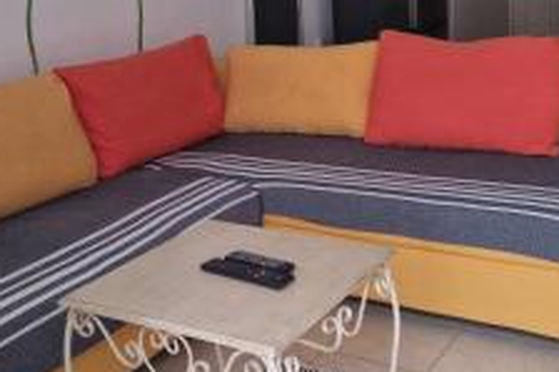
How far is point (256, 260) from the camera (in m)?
1.72
